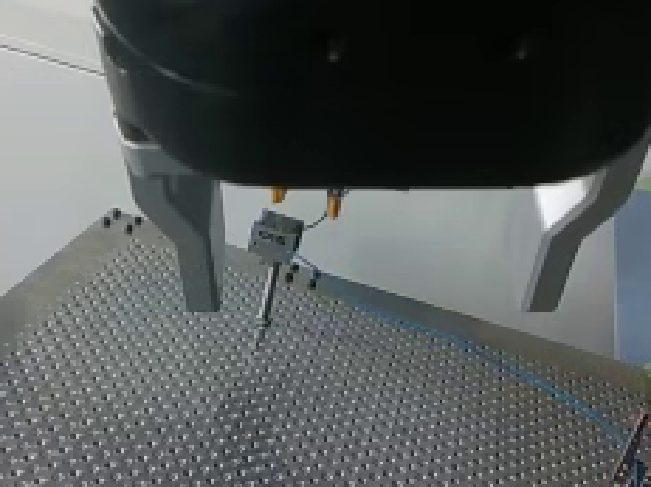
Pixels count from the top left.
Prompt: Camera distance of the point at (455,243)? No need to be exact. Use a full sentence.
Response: The depth of the point at (455,243) is 60 in.

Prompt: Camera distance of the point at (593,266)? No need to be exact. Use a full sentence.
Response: The depth of the point at (593,266) is 58 in.

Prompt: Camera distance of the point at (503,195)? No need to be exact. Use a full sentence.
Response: The depth of the point at (503,195) is 58 in.

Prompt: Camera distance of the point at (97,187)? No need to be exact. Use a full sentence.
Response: The depth of the point at (97,187) is 65 in.

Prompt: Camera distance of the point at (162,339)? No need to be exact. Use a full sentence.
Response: The depth of the point at (162,339) is 35 in.

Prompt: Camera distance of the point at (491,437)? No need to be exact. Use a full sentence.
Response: The depth of the point at (491,437) is 34 in.

